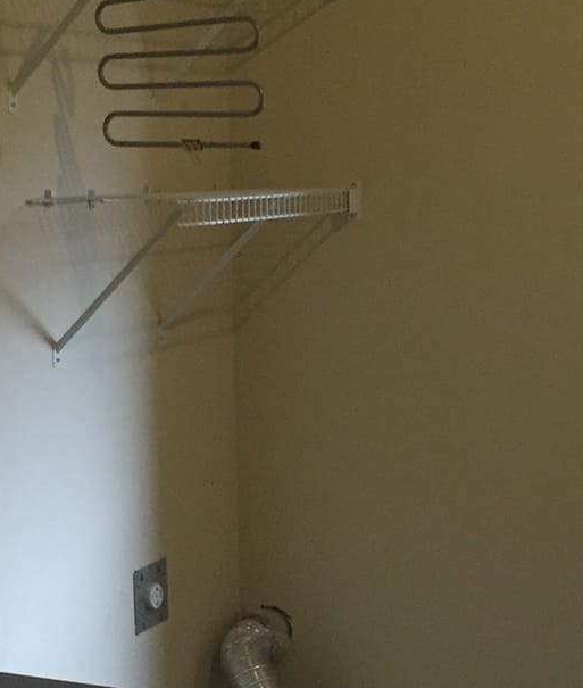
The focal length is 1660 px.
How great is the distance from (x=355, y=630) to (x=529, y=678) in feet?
1.28

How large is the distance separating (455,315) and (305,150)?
46cm

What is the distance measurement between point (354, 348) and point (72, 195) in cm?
74

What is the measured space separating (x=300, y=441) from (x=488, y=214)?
620mm

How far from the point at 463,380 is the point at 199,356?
1.75ft

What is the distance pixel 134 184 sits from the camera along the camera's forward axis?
10.3 ft

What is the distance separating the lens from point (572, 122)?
124 inches

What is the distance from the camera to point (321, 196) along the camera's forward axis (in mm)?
3291

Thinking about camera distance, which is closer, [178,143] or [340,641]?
[178,143]

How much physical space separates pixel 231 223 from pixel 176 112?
229mm

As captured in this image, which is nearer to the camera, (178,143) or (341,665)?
(178,143)

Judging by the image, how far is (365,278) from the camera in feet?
11.0

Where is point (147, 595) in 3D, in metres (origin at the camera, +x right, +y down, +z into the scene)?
(-0.28, 0.49, 3.18)

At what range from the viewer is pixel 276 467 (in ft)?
11.5

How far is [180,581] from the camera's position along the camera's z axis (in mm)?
3318

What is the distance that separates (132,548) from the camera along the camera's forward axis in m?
3.14

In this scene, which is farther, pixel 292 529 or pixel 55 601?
pixel 292 529

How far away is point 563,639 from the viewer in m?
3.23

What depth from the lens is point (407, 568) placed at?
11.1 ft

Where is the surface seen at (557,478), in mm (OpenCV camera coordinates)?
(517, 260, 3210)

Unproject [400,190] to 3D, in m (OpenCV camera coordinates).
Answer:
(0.21, -0.30, 3.31)
